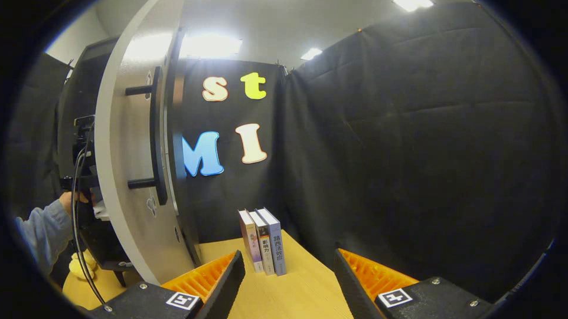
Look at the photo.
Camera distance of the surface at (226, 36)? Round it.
The z-distance from the camera to the surface at (226, 36) is 2.2 meters.
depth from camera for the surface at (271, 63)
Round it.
From the viewpoint of this photo, the surface at (271, 63) is 1.4 meters away.
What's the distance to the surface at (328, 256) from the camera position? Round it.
The camera depth at the surface at (328, 256) is 0.9 meters.
